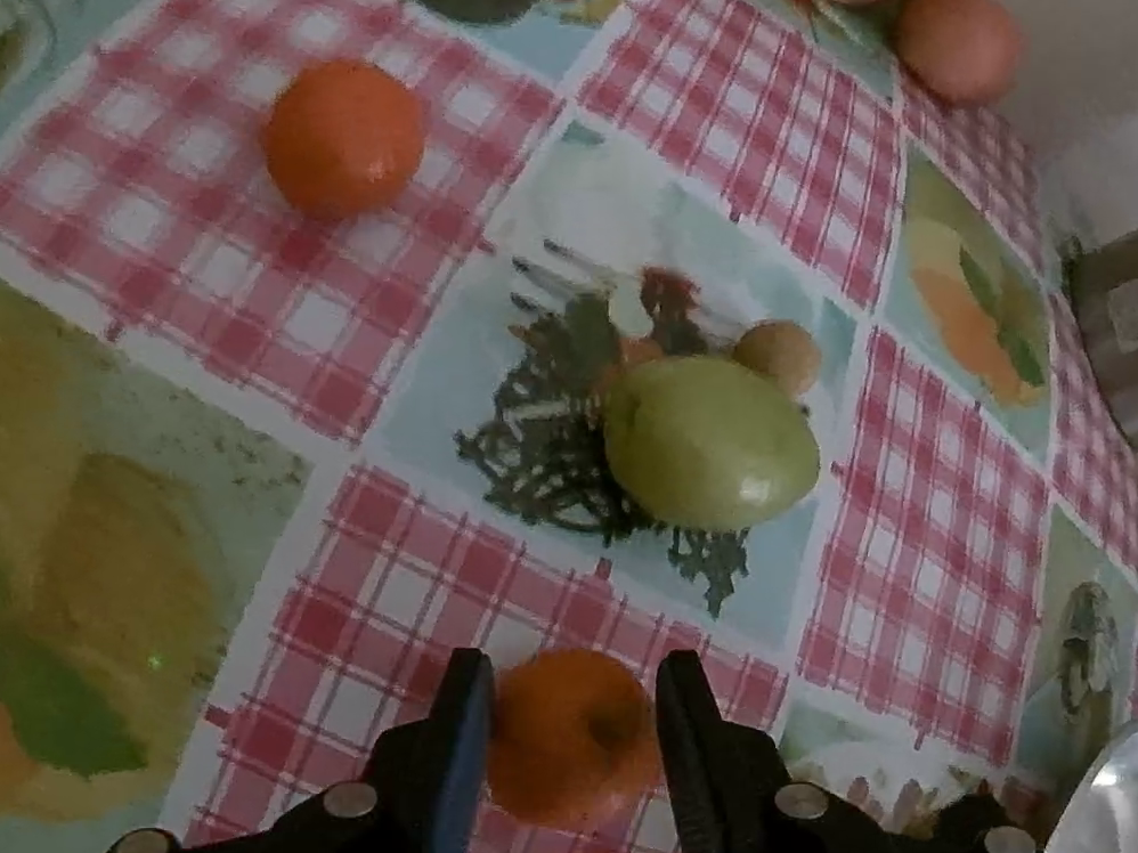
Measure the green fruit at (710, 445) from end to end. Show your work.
Physical size ≈ 3.9 cm
Endpoints: (699, 355), (722, 533)
Size in the image = √((722 − 699)² + (533 − 355)²) = 179 px
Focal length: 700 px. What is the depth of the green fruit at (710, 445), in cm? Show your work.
Distance from the camera = focal length × physical size / size in the image = 700 × 3.9 / 179 = 15.3 cm
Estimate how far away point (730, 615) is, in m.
0.171
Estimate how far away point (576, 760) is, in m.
0.110
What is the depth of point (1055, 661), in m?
0.232
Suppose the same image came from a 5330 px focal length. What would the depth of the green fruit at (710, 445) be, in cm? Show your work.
Distance from the camera = focal length × physical size / size in the image = 5330 × 3.9 / 179 = 116.1 cm
